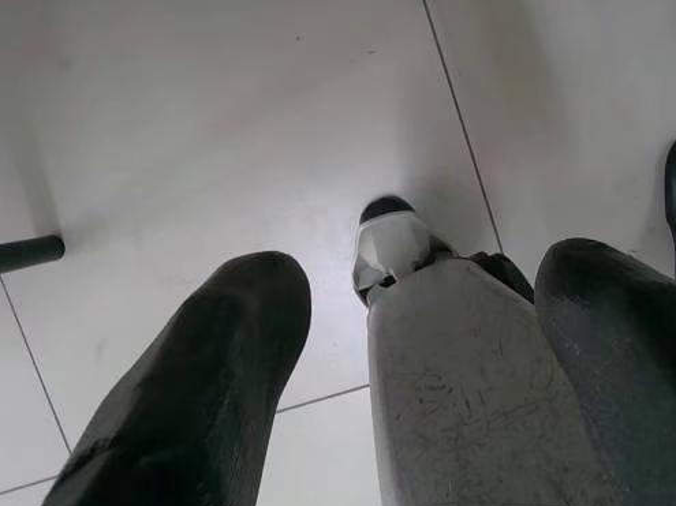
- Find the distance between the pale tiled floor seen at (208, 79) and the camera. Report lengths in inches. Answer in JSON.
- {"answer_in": 24.0}
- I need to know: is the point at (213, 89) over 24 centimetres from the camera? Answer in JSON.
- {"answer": true}
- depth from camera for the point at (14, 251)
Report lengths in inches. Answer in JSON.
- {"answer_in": 23.4}
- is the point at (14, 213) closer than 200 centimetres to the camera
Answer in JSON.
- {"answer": true}
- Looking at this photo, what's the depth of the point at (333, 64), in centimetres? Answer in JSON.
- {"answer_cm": 58.7}
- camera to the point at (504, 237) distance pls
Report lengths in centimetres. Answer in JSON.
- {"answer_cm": 59.9}
